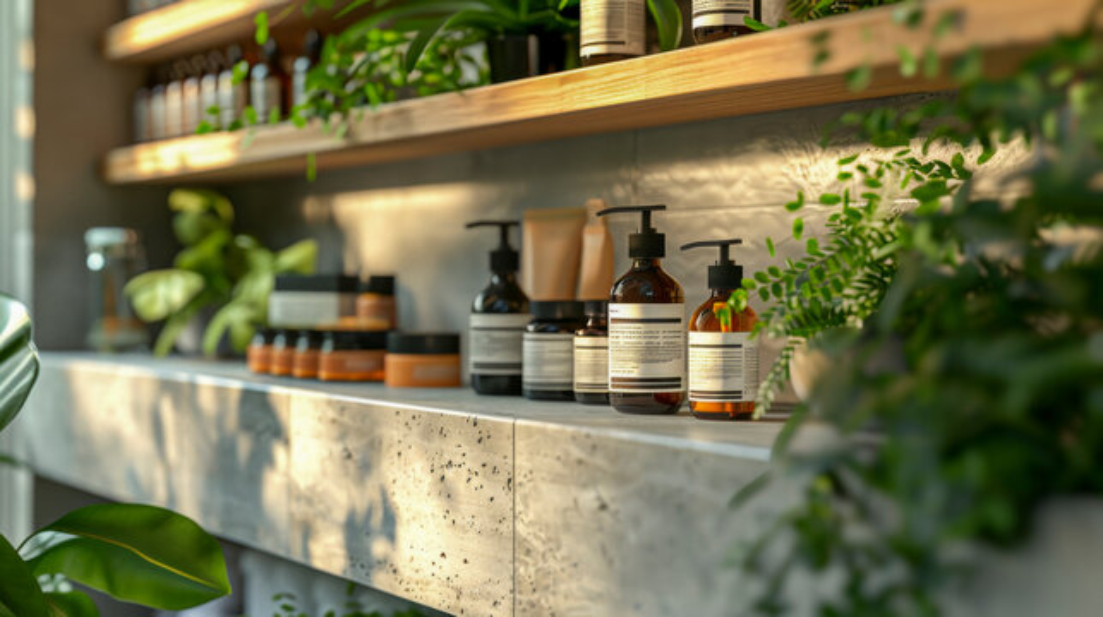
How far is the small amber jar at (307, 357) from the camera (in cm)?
163.1
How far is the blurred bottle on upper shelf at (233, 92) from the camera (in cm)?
199.6
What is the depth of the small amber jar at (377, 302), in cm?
169.4
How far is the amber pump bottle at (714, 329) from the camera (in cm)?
109.5
